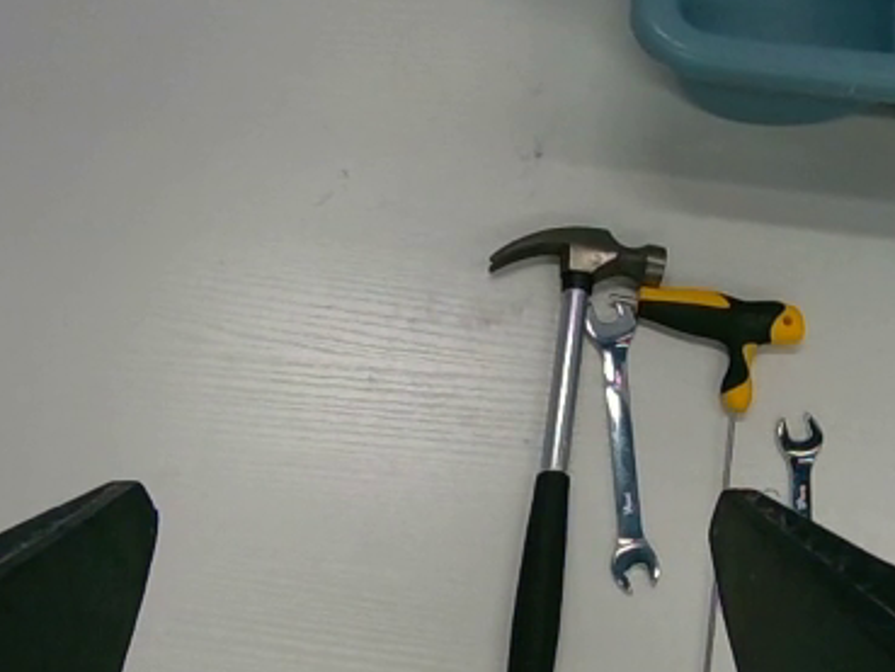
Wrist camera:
With pixel columns counted from the left edge, is the small wrench near (801, 454)'s column minus the centre column positive or negative?
=> positive
In photo terms, if a rope tied to the hammer near (585, 251) is pulled rightwards, does the hammer near (585, 251) move away from the centre or toward the centre?
=> away from the centre
From the middle of the image, which direction, right or left, should a sideways sweep go so that it reaches the border having never met the small wrench near (801, 454)?
=> left
